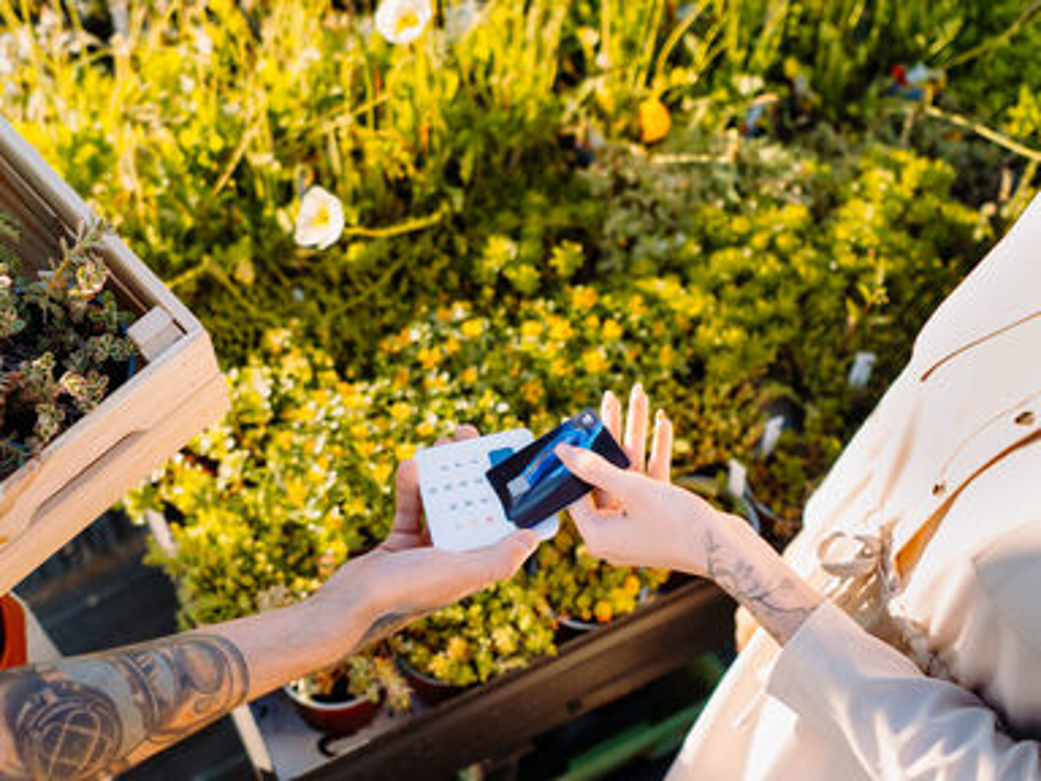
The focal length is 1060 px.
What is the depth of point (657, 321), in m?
0.987
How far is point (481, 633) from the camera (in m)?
0.838
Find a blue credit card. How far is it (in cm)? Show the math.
Pixel: (546, 473)
Edges: (502, 505), (608, 429)
Span in pixels = √((608 - 502)² + (505 - 429)²) = 130 px
Actual span ≈ 8.8 cm
Distance = focal length × actual span / span in pixels = 1060 × 8.8 / 130 = 71.8 cm
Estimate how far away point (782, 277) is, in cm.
101.2
